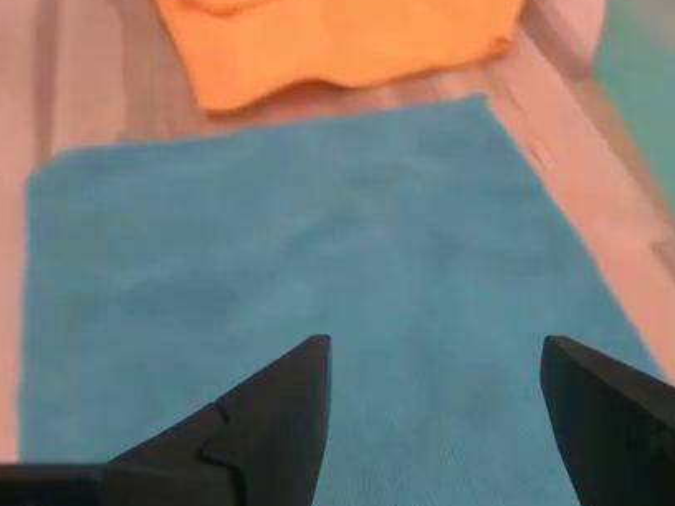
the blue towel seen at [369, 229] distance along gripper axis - 0.197 meters
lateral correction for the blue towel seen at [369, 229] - Left: 0.020 meters
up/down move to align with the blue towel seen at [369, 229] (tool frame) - Down: 0.034 meters
